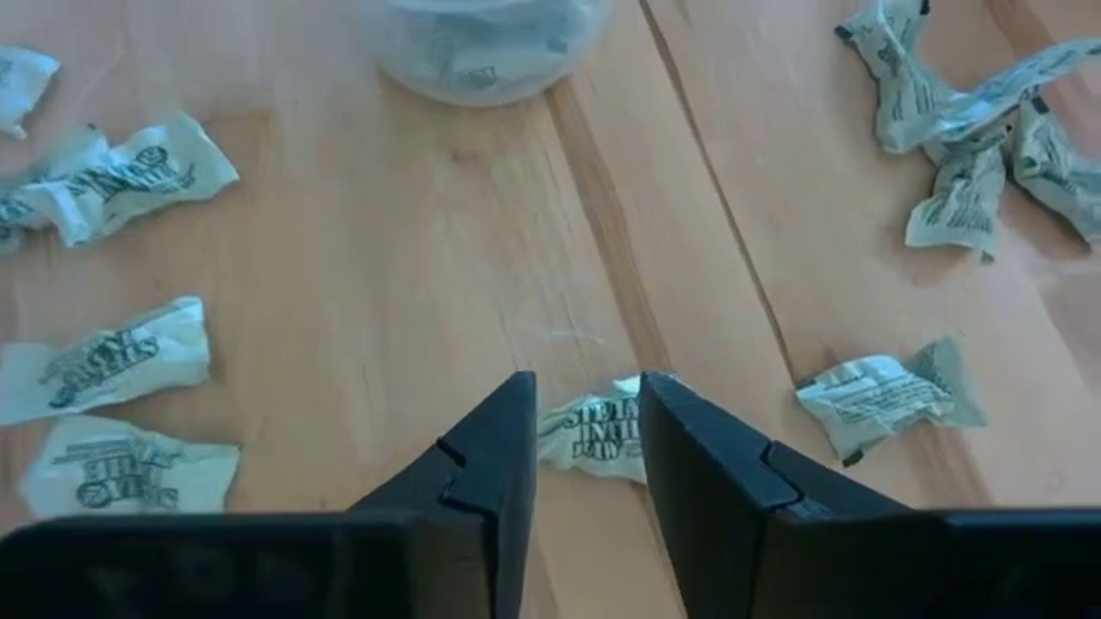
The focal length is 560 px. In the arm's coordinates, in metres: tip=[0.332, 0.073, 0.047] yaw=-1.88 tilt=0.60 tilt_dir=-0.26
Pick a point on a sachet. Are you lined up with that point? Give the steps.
Sachet: pixel (592, 429)
Where the gripper would land if lowered straight down: (591, 415)
Gap right in the image ≈ 0.000 m
Gap up in the image ≈ -0.003 m
Image right, in the arm's axes = (cos(yaw), sin(yaw)) = (cos(-1.88), sin(-1.88)) = (-0.304, -0.953)
Image up, in the arm's axes = (-sin(yaw), cos(yaw)) = (0.953, -0.304)
Move = gap right · image right + gap up · image up = 0.000 · (-0.304, -0.953) + (-0.003) · (0.953, -0.304) = (-0.003, 0.001) m
Target = tip + move = (0.332, 0.073) + (-0.003, 0.001) = (0.329, 0.074) m
Length of the move = √((-0.003)² + 0.001²) = 0.003 m
Lined up (within 0.02 m)? 0.003 < 0.02, so yes
